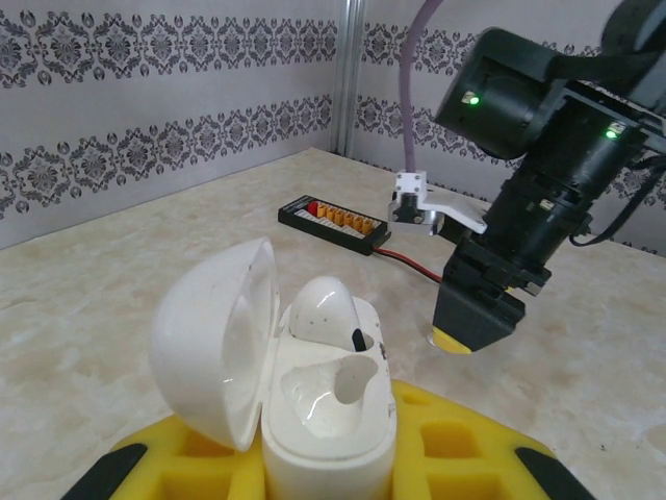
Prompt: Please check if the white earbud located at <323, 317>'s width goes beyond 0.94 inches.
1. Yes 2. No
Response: 2.

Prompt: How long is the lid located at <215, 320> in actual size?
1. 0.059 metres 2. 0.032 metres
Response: 2.

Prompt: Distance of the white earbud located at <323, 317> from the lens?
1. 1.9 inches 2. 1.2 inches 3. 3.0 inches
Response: 3.

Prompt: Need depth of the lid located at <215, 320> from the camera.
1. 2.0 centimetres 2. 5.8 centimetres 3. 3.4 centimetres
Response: 2.

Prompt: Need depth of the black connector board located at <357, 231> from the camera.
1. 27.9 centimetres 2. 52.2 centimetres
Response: 2.

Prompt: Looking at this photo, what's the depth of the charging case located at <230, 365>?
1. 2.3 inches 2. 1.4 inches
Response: 1.

